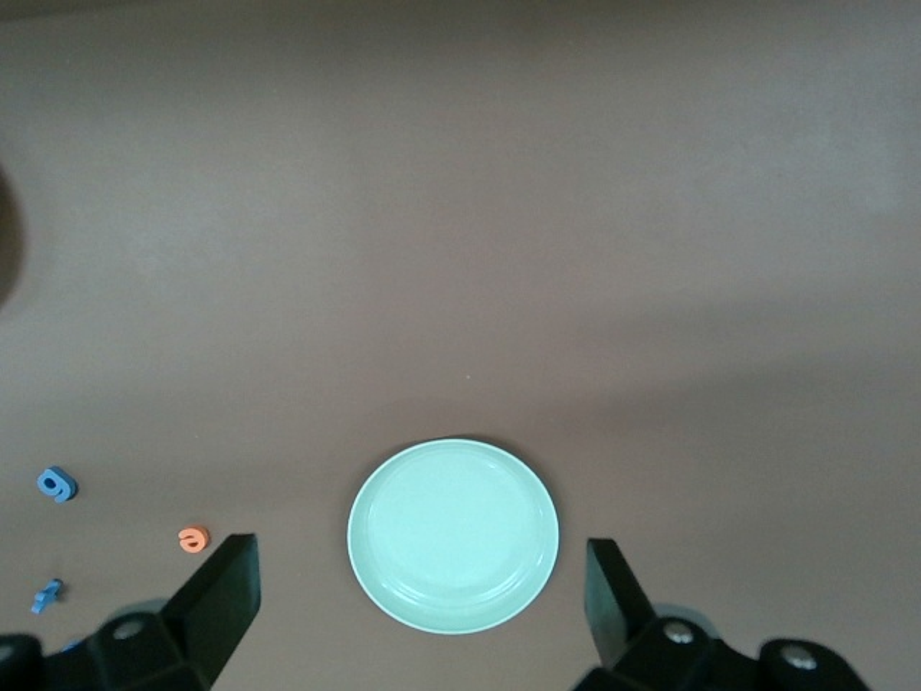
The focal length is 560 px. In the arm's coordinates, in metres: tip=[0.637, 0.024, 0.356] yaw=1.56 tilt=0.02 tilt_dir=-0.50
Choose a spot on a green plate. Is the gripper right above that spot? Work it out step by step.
Green plate: at (452, 524)
Where the gripper would land: (452, 360)
Gap right in the picture ≈ -0.002 m
Gap up in the picture ≈ -0.163 m
Picture right, in the arm's axes = (cos(yaw), sin(yaw)) = (cos(1.56), sin(1.56)) = (0.011, 1.000)
Picture up, in the arm's axes = (-sin(yaw), cos(yaw)) = (-1.000, 0.011)
Move = gap right · picture right + gap up · picture up = -0.002 · (0.011, 1.000) + (-0.163) · (-1.000, 0.011) = (0.163, -0.004) m
Goal = tip + move = (0.637, 0.024) + (0.163, -0.004) = (0.800, 0.020) m
Length of the move = √(0.163² + (-0.004)²) = 0.163 m
Lined up (within 0.02 m)? 0.163 ≥ 0.02, so no
